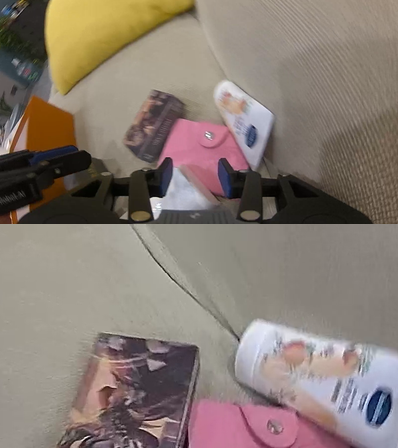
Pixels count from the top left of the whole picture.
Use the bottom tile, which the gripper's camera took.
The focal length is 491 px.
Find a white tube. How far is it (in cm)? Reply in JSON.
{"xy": [330, 387], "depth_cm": 24.6}
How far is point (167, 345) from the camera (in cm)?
25.2
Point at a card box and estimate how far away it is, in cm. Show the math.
Pixel: (131, 417)
Edge pixels: (73, 403), (185, 434)
Apparent span = √((185 − 73)² + (434 − 403)²) = 116 px
True span ≈ 5.8 cm
Depth = focal length × true span / apparent span = 491 × 5.8 / 116 = 24.5 cm
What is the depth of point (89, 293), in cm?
31.3
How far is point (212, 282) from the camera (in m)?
0.334
